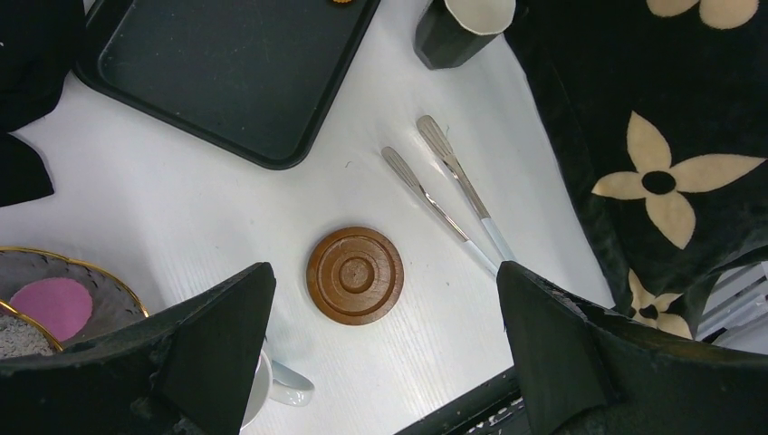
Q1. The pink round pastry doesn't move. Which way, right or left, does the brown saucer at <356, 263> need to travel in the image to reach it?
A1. Left.

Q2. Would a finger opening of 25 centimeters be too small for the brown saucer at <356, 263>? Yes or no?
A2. No.

